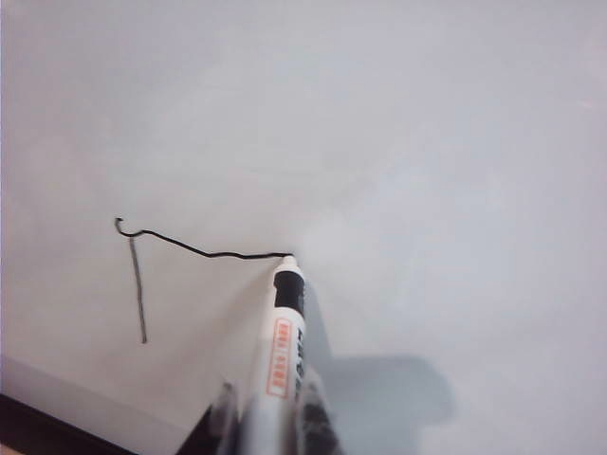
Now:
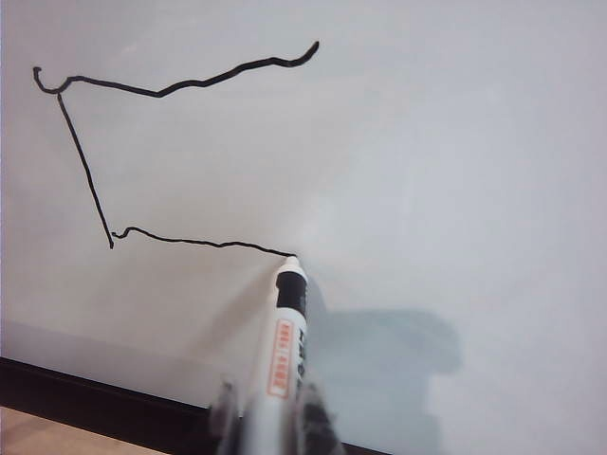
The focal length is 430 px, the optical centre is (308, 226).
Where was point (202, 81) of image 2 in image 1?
[244, 256]
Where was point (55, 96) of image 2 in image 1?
[129, 237]
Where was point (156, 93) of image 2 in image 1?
[208, 254]
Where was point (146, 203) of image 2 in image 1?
[182, 319]
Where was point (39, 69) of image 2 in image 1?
[121, 219]
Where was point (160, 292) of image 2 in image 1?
[177, 383]
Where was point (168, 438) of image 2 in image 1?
out of view
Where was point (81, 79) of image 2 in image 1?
[152, 232]
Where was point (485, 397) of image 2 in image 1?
out of view
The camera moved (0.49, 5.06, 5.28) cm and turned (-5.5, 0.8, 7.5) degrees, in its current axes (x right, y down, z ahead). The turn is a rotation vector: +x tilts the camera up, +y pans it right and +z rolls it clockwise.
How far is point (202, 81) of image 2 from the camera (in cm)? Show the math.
Match in image 1: (244, 256)
Lens distortion: small
Corrected for the turn = (244, 256) rotated by (5.5, -0.8, -7.5) degrees = (240, 223)
Parallax in y = 223 - 81 = 142 px
Pixels from centre = 223 - 226 = -3 px
Depth = (focal length · move down - pixels from centre · move ahead) / parallax = (430 · 5.06 - (-3) · 5.28) / 142 = (2175.8 - (-15.84)) / 142 = 2191.64 / 142 = 15.4 cm
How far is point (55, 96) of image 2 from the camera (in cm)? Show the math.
Match in image 1: (129, 237)
Lens distortion: small
Corrected for the turn = (129, 237) rotated by (5.5, -0.8, -7.5) degrees = (122, 220)
Parallax in y = 220 - 96 = 124 px
Pixels from centre = 220 - 226 = -6 px
Depth = (focal length · move down - pixels from centre · move ahead) / parallax = (430 · 5.06 - (-6) · 5.28) / 124 = (2175.8 - (-31.68)) / 124 = 2207.48 / 124 = 17.8 cm
